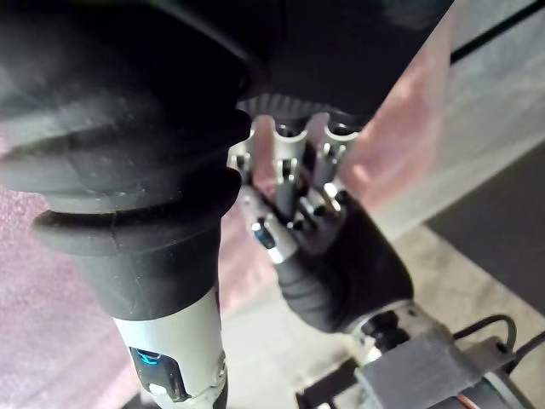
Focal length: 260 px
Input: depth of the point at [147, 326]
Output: 8.2 centimeters
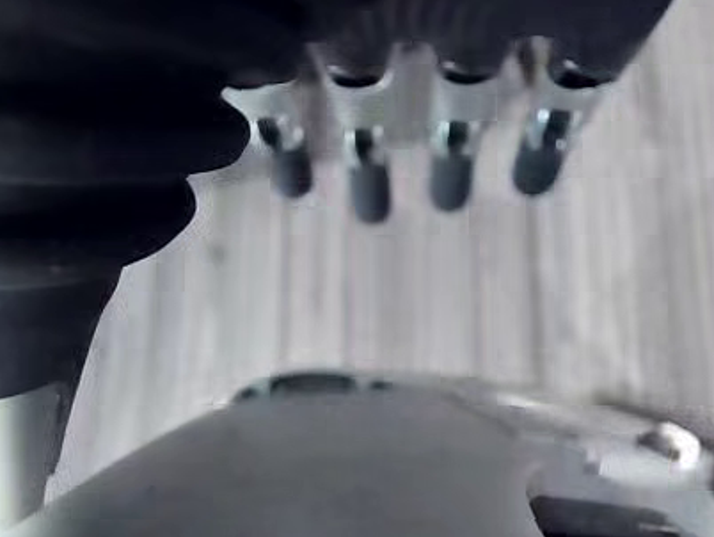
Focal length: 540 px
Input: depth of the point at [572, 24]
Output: 7.8 centimeters
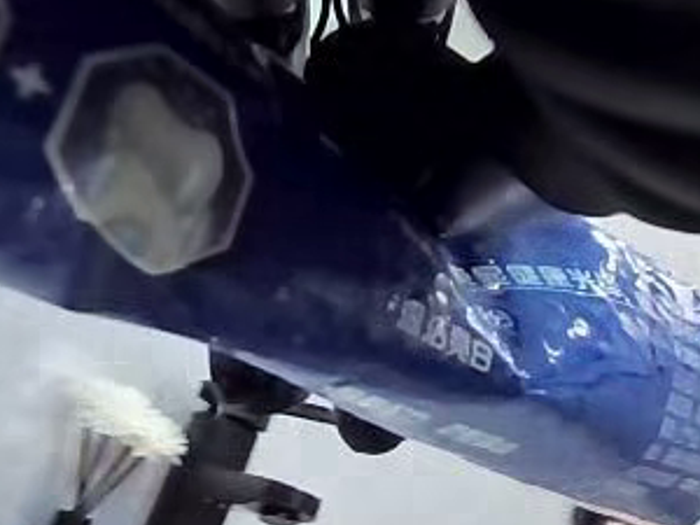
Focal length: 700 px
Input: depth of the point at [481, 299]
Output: 12.1 centimeters
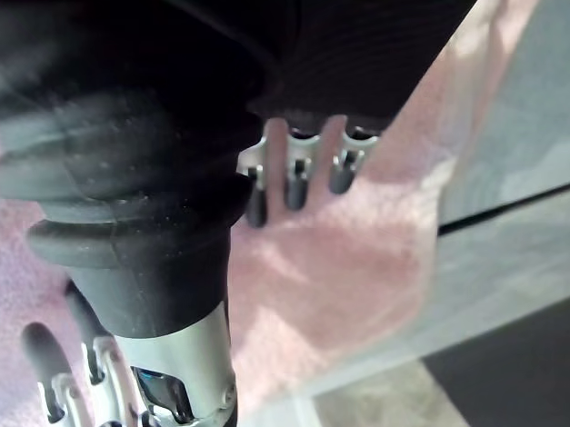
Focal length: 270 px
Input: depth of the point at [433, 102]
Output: 18.0 centimeters
